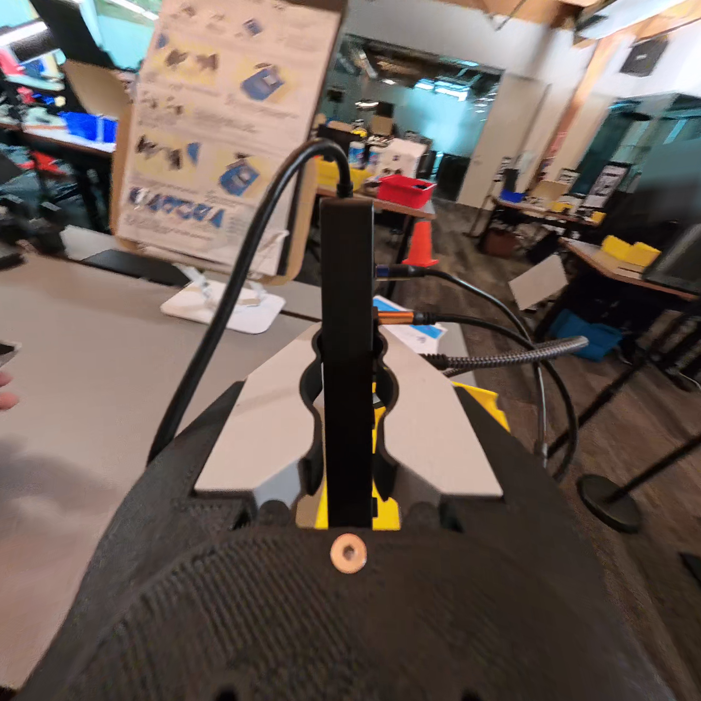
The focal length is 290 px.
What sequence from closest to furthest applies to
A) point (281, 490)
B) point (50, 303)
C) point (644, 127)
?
1. point (281, 490)
2. point (50, 303)
3. point (644, 127)

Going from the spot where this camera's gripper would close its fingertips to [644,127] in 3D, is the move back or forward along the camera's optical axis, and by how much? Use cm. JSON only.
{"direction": "forward", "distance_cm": 463.9}

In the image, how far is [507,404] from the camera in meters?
1.68

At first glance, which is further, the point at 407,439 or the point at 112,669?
the point at 407,439

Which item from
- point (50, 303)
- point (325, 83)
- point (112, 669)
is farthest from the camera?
point (50, 303)

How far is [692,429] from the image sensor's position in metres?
1.82

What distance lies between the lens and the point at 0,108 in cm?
186.9

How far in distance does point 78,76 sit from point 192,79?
1.87 m

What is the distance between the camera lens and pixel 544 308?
286.5 centimetres

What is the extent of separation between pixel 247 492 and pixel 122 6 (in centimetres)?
770.0

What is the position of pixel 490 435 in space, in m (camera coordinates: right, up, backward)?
(0.036, -0.022, -0.076)

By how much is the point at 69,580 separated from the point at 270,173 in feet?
1.82

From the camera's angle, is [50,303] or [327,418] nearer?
[327,418]

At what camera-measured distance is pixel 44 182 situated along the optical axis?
2179mm

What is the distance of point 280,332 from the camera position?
2.048 ft

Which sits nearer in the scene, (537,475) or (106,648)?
(106,648)

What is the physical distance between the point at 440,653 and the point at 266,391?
0.227 ft

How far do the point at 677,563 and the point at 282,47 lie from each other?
2000 mm

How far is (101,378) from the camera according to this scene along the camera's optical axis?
0.45 metres

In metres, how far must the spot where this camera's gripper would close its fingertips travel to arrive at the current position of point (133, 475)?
0.36

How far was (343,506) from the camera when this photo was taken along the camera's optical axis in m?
0.13

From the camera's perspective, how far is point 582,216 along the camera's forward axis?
3.78 meters

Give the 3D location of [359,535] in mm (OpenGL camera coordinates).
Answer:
(2, -33, -52)

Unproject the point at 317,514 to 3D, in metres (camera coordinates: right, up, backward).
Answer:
(-0.040, -0.196, -0.351)

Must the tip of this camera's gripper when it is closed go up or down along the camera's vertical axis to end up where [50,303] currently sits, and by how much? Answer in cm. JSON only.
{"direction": "up", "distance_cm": 7.4}

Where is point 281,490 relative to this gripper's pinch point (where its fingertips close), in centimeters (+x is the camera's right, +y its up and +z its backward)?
(-1.6, -4.6, 8.6)

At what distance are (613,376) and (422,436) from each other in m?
2.82
